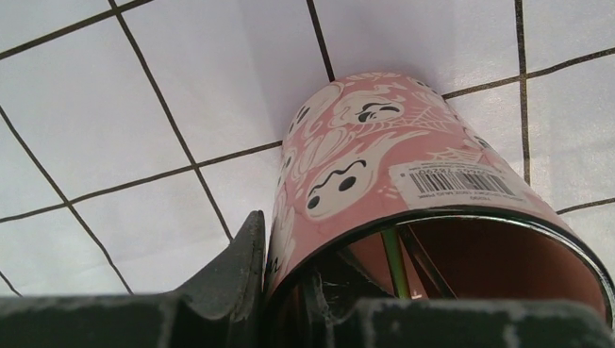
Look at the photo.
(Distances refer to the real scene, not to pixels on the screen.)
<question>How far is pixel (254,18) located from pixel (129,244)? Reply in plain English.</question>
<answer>About 16.6 centimeters apart.</answer>
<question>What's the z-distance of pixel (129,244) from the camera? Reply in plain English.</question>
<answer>The depth is 26.0 centimeters.</answer>
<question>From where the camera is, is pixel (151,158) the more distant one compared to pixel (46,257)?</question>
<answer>No.</answer>
